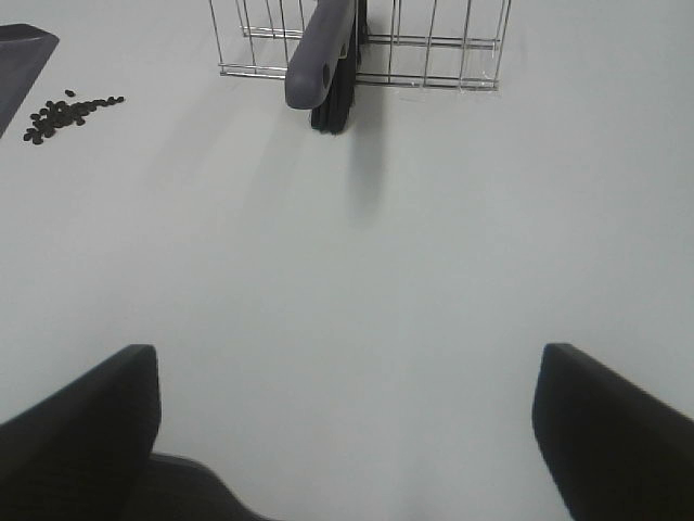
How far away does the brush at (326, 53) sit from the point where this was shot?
0.376 meters
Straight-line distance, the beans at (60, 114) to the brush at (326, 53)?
0.326 meters
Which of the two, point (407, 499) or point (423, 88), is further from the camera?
Point (423, 88)
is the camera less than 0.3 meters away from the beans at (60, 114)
No
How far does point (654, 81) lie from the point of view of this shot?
0.576 meters
